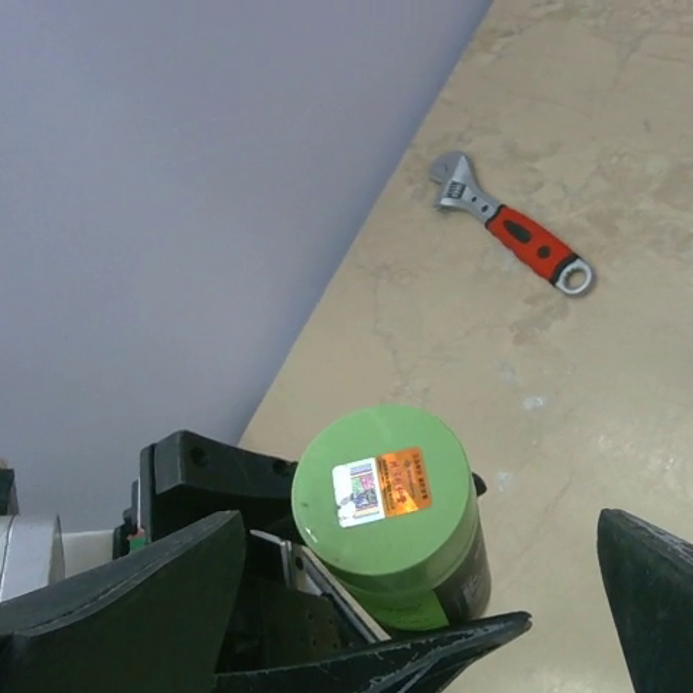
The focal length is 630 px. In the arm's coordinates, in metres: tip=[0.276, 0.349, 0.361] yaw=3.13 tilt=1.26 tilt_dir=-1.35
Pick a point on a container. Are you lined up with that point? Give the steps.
Container: pixel (381, 491)
Where the gripper would land, going straight down: (454, 519)
Error right in the picture ≈ -0.018 m
Error up in the picture ≈ 0.008 m
Picture right, in the arm's axes = (cos(yaw), sin(yaw)) = (cos(3.13), sin(3.13)) = (-1.000, 0.012)
Picture up, in the arm's axes = (-sin(yaw), cos(yaw)) = (-0.012, -1.000)
Move = error right × picture right + error up × picture up = -0.018 × (-1.000, 0.012) + 0.008 × (-0.012, -1.000) = (0.018, -0.008) m
New position = tip + move = (0.276, 0.349) + (0.018, -0.008) = (0.294, 0.341) m
Length of the move = √(0.018² + (-0.008)²) = 0.01970 m
Lined up (within 0.02 m)? 0.01970 < 0.02, so yes
